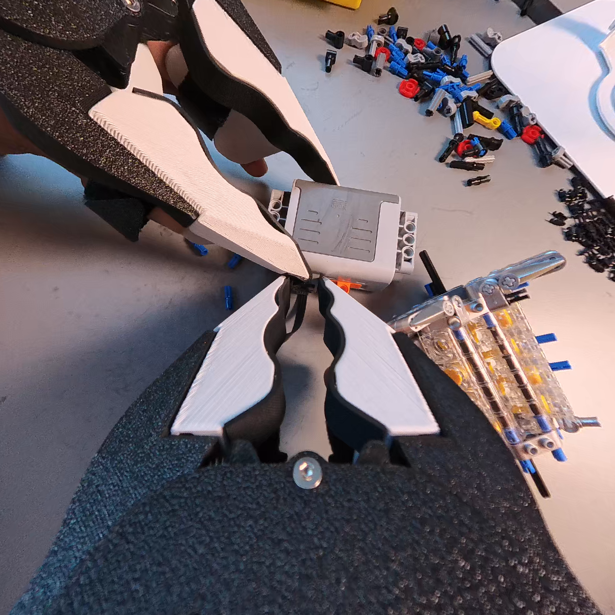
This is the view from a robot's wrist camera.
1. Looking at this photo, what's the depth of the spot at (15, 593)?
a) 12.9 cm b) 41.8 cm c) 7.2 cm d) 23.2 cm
a)
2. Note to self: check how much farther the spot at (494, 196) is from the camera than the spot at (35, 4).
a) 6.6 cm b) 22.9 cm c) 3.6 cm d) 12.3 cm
d)
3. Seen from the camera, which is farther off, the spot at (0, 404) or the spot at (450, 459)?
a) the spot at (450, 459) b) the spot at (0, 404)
b)
